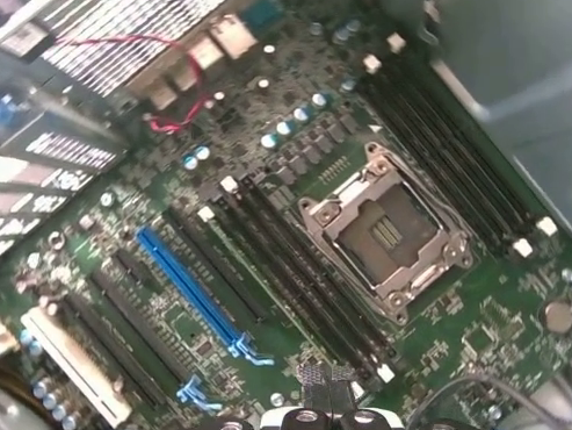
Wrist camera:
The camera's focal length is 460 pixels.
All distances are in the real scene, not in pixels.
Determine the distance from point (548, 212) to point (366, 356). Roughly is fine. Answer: 15 centimetres
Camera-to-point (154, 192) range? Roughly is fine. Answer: 29 centimetres
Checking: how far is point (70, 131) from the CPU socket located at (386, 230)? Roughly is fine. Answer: 19 centimetres
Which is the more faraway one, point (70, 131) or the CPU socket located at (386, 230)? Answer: the CPU socket located at (386, 230)
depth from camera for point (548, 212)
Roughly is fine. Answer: 29 centimetres
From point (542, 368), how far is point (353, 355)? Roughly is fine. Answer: 13 centimetres
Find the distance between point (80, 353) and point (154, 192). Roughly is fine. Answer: 11 centimetres
